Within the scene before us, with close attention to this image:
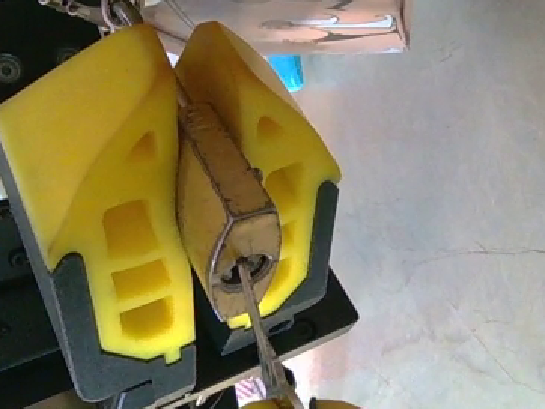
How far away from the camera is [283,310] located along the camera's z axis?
134 mm

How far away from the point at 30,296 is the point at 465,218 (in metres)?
0.170

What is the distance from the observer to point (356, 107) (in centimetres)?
34.2

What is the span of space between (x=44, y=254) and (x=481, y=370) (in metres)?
0.205

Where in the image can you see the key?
[264, 337]

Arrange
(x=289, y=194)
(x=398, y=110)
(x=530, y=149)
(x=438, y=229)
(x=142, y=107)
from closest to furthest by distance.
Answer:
(x=142, y=107) → (x=289, y=194) → (x=530, y=149) → (x=438, y=229) → (x=398, y=110)

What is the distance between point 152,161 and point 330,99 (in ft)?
0.973

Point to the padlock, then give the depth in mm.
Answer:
(223, 214), 88 mm

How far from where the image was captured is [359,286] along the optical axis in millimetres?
376

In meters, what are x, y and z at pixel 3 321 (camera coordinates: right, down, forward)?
(-0.065, 0.028, 0.144)

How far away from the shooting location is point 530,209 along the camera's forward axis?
20.1cm

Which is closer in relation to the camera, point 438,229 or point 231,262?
point 231,262

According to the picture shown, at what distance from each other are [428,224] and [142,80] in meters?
0.210

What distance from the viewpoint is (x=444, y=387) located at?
0.918 feet

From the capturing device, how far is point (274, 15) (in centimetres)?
16.7

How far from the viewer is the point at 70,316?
0.337ft

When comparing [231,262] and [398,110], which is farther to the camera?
[398,110]

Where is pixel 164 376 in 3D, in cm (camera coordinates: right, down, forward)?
(-2.3, 3.7, 12.6)

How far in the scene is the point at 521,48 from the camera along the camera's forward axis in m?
0.195
